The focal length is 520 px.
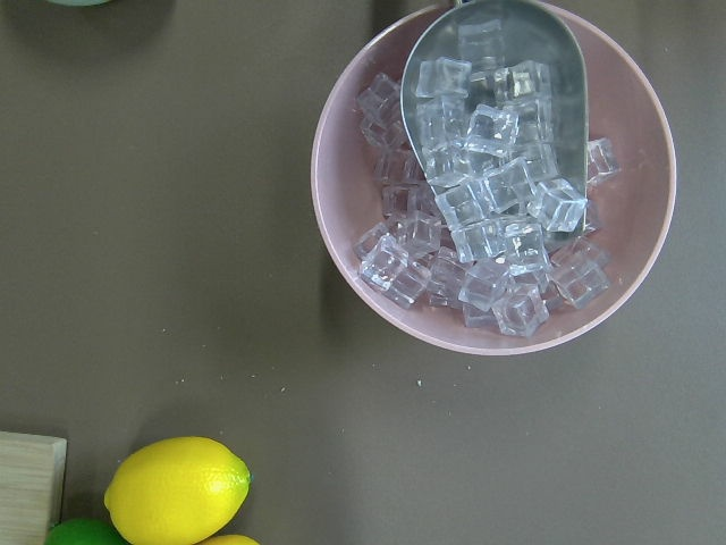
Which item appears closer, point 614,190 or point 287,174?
point 614,190

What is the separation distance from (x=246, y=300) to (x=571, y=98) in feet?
0.825

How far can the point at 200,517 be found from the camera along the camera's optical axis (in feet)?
1.066

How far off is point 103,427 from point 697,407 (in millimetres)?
430

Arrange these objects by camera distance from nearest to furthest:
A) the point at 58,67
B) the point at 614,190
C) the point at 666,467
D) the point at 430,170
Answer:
1. the point at 430,170
2. the point at 614,190
3. the point at 666,467
4. the point at 58,67

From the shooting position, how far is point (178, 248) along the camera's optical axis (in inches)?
15.32

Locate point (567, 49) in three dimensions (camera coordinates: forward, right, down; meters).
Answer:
(0.275, 0.107, -0.116)

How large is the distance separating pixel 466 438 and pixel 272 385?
0.145m

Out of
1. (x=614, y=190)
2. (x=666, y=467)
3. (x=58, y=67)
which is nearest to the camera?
(x=614, y=190)

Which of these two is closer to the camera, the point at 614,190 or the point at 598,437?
the point at 614,190

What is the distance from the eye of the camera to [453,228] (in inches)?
11.97

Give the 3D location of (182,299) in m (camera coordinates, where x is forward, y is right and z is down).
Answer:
(0.387, -0.134, 0.021)

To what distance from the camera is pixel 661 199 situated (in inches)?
11.48

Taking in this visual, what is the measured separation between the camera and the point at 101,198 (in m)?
0.392

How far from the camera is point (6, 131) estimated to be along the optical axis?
397 millimetres

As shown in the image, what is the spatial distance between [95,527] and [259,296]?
0.192 metres

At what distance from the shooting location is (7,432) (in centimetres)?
37.9

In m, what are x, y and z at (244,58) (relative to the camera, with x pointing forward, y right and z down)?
(0.396, -0.090, -0.160)

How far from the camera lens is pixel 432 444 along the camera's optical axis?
378 mm

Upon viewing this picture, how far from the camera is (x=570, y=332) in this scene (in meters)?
0.290

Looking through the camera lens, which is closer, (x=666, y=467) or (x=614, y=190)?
(x=614, y=190)

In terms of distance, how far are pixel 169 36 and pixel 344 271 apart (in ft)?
0.823

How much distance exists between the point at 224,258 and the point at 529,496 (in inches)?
11.02
